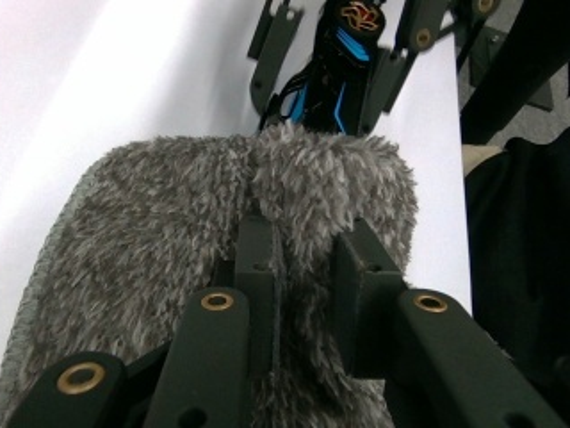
Where along the depth axis is the surface at (x=300, y=411), counting from the camera? I need it in millimetres. Return JSON. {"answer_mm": 86}
Where along the depth axis is the fluff at (x=155, y=214), counting from the camera? I need it in millimetres. Return JSON. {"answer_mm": 96}
Where along the depth axis is the surface at (x=319, y=241), counting from the camera? I need it in millimetres. Return JSON. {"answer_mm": 89}
Where along the depth axis is the surface at (x=18, y=36), counting from the camera? I need it in millimetres. Return JSON. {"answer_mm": 190}
Where along the depth axis is the surface at (x=164, y=289), counting from the camera? I need it in millimetres. Return JSON. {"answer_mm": 90}
Where along the depth axis is the surface at (x=554, y=59), counting from the camera? I need it in millimetres. Return JSON. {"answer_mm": 409}
